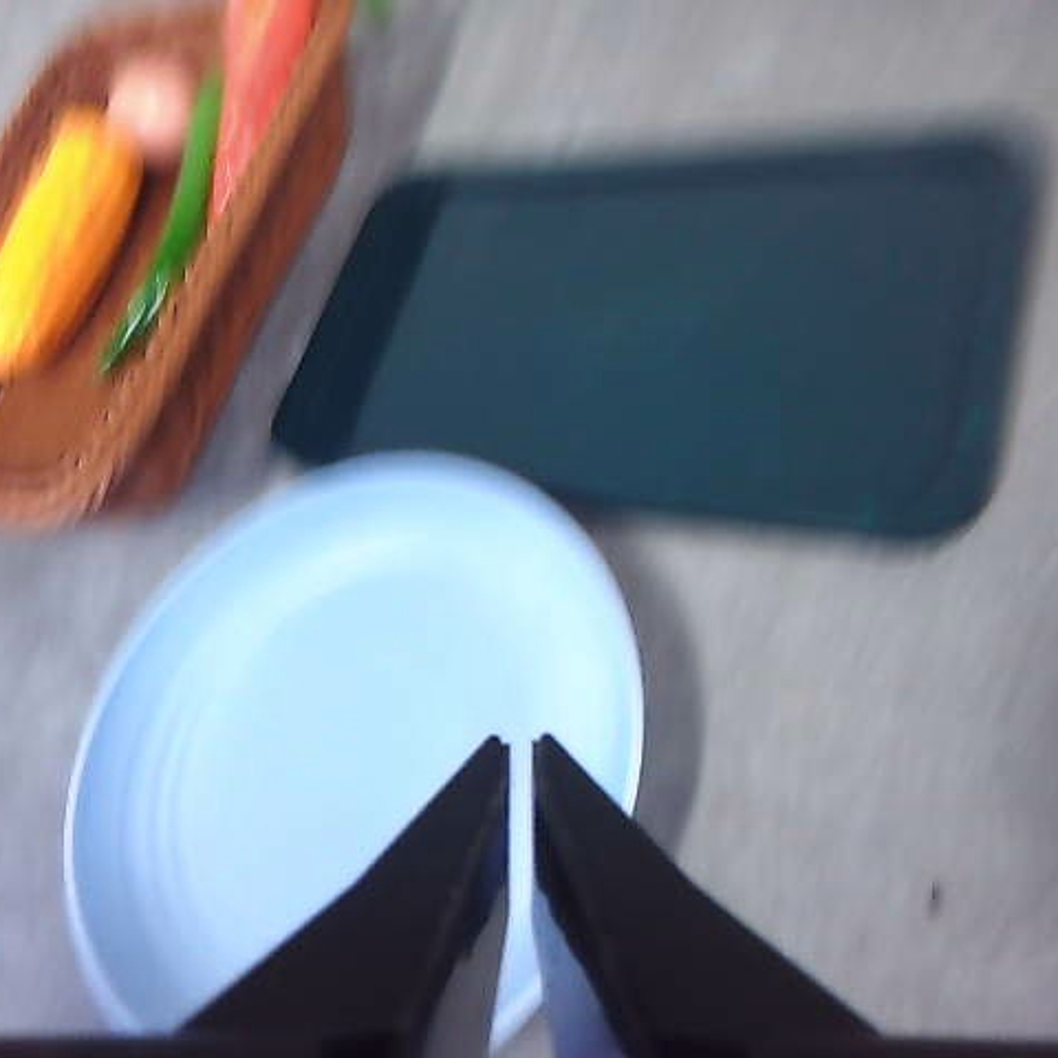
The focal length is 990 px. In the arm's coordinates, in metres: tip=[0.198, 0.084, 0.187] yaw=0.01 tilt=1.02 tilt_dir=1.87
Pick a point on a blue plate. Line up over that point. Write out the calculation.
Blue plate: at (342, 708)
Where the gripper would land: (797, 979)
Error right in the image ≈ -0.135 m
Error up in the image ≈ 0.090 m
Image right, in the arm's axes = (cos(yaw), sin(yaw)) = (cos(0.01), sin(0.01)) = (1.000, 0.010)
Image up, in the arm's axes = (-sin(yaw), cos(yaw)) = (-0.010, 1.000)
Move = error right * image right + error up * image up = -0.135 * (1.000, 0.010) + 0.090 * (-0.010, 1.000) = (-0.136, 0.089) m
New position = tip + move = (0.198, 0.084) + (-0.136, 0.089) = (0.062, 0.173) m
Distance to move = sqrt((-0.136)^2 + 0.089^2) = 0.163 m
Already lined up (within 0.02 m)? 0.163 >= 0.02, so no
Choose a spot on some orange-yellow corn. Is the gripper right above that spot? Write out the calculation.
Orange-yellow corn: at (60, 239)
Where the gripper would land: (797, 979)
Error right in the image ≈ -0.280 m
Error up in the image ≈ 0.330 m
Image right, in the arm's axes = (cos(yaw), sin(yaw)) = (cos(0.01), sin(0.01)) = (1.000, 0.010)
Image up, in the arm's axes = (-sin(yaw), cos(yaw)) = (-0.010, 1.000)
Move = error right * image right + error up * image up = -0.280 * (1.000, 0.010) + 0.330 * (-0.010, 1.000) = (-0.283, 0.327) m
New position = tip + move = (0.198, 0.084) + (-0.283, 0.327) = (-0.085, 0.411) m
Distance to move = sqrt((-0.283)^2 + 0.327^2) = 0.432 m
Lined up (within 0.02 m)? 0.432 >= 0.02, so no
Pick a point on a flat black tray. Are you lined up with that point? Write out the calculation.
Flat black tray: at (695, 331)
Where the gripper would land: (797, 979)
Error right in the image ≈ 0.000 m
Error up in the image ≈ 0.205 m
Image right, in the arm's axes = (cos(yaw), sin(yaw)) = (cos(0.01), sin(0.01)) = (1.000, 0.010)
Image up, in the arm's axes = (-sin(yaw), cos(yaw)) = (-0.010, 1.000)
Move = error right * image right + error up * image up = 0.000 * (1.000, 0.010) + 0.205 * (-0.010, 1.000) = (-0.002, 0.205) m
New position = tip + move = (0.198, 0.084) + (-0.002, 0.205) = (0.196, 0.289) m
Distance to move = sqrt((-0.002)^2 + 0.205^2) = 0.205 m
Lined up (within 0.02 m)? 0.205 >= 0.02, so no
